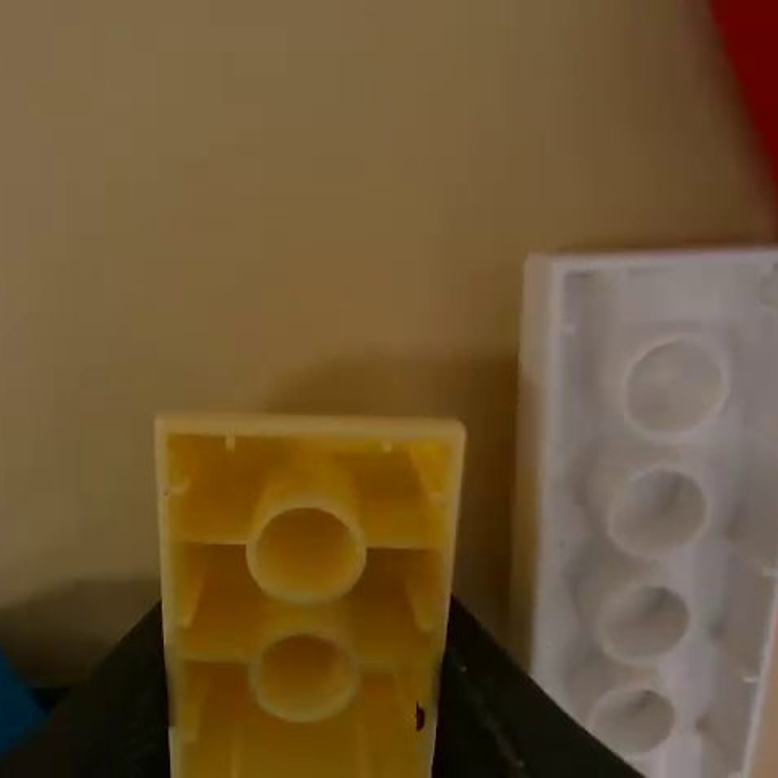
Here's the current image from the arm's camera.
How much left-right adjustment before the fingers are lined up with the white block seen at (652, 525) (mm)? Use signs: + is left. -47
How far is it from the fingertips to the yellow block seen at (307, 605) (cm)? 2.4
